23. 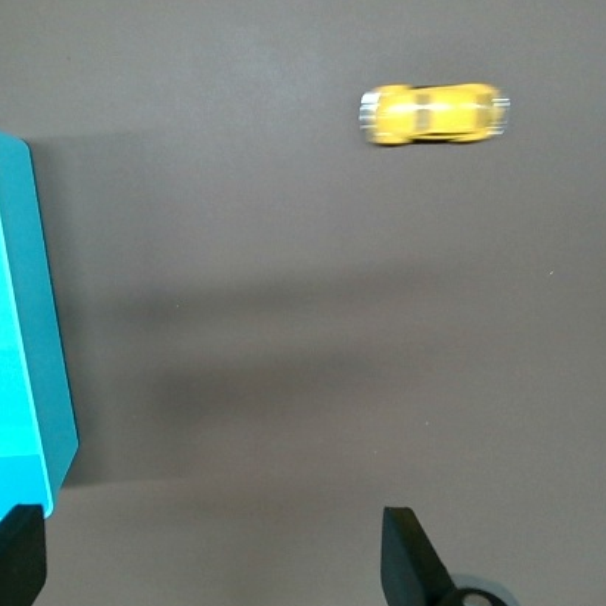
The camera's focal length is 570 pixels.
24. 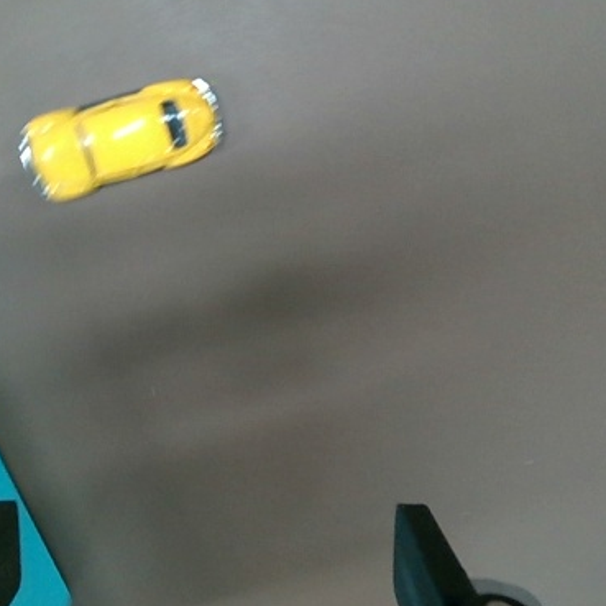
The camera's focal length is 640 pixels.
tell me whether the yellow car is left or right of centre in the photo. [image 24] left
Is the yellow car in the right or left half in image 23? right
